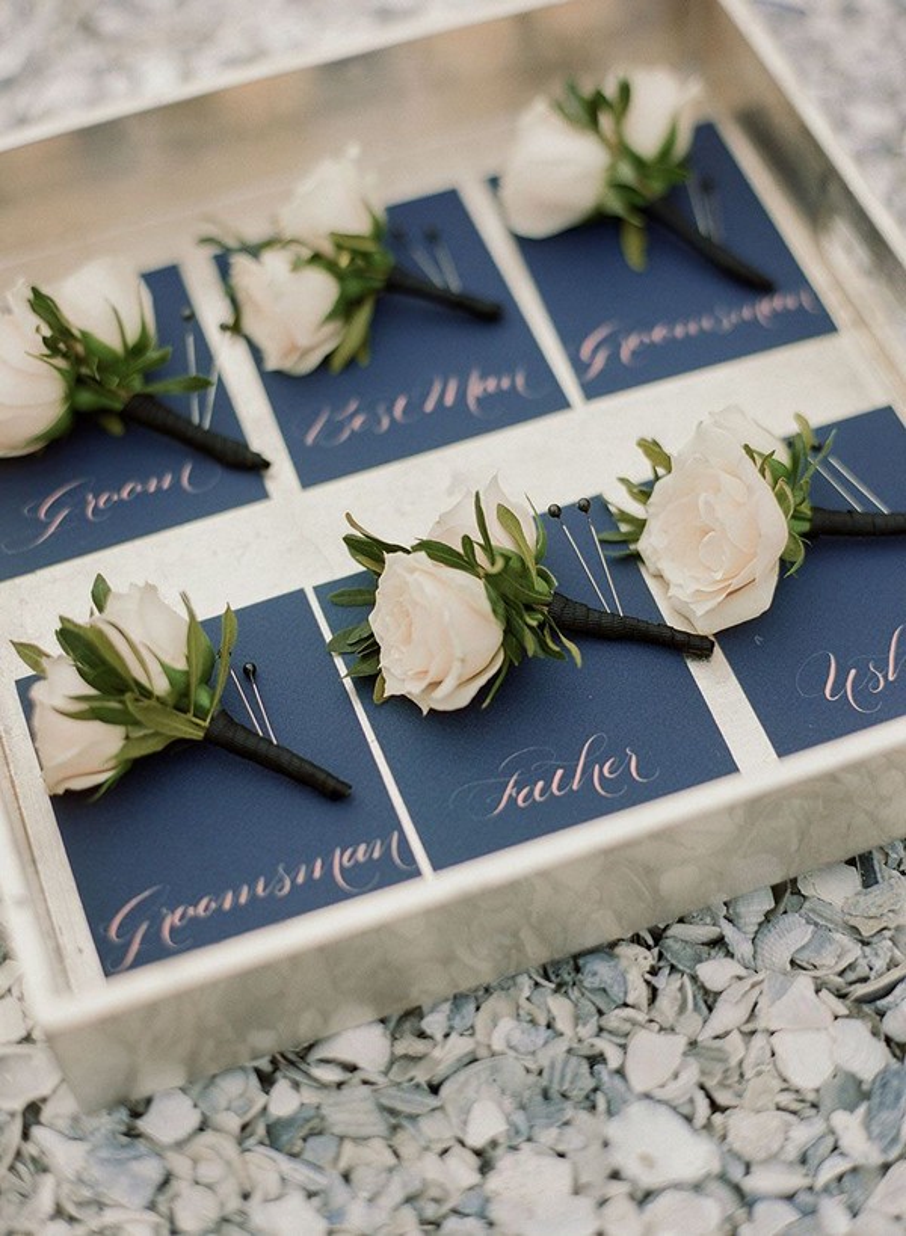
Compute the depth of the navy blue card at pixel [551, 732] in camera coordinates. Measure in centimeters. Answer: 66.9
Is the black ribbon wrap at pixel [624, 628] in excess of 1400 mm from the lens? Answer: no
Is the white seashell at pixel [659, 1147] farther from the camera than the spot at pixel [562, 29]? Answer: no
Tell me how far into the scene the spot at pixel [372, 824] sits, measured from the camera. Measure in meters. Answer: 0.657
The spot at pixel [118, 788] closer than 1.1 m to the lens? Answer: yes
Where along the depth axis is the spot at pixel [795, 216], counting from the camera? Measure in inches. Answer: 30.4
